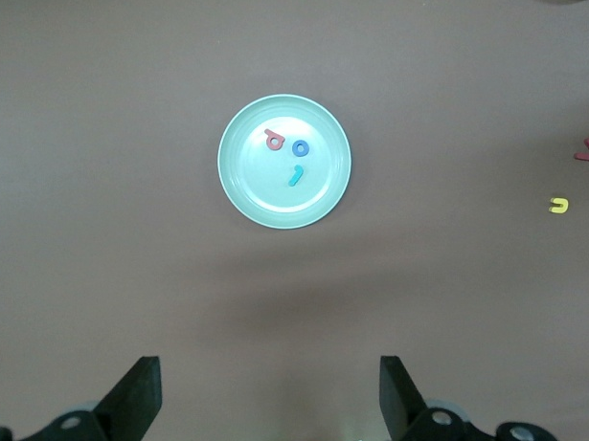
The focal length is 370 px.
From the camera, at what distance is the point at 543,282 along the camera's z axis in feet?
1.97

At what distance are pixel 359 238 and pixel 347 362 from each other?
0.21 m

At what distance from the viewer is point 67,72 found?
1.834 feet

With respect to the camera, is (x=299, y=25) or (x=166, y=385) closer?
(x=299, y=25)

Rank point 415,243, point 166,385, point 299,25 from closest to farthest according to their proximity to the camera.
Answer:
point 299,25 < point 415,243 < point 166,385

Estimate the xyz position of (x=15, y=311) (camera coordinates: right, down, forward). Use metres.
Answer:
(-0.473, 0.155, 0.623)

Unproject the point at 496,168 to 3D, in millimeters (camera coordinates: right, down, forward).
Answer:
(313, -80, 572)

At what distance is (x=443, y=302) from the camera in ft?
1.99

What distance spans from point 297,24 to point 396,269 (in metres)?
0.40

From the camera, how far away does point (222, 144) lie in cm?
54.8

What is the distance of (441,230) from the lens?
589 millimetres

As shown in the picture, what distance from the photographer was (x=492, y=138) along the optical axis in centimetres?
56.5

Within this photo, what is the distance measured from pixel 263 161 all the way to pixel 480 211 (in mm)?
349

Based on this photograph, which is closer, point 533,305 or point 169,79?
point 169,79

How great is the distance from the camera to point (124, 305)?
2.027 ft

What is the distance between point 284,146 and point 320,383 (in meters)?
0.40

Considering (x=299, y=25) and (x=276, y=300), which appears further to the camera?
(x=276, y=300)

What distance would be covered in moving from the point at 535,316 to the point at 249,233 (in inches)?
19.42

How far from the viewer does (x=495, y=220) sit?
58.5cm

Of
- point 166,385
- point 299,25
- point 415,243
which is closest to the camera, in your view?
point 299,25

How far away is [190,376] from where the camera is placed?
637 millimetres

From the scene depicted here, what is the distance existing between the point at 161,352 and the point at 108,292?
5.33 inches

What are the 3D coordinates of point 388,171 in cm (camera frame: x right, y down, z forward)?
(14.5, -7.6, 57.6)
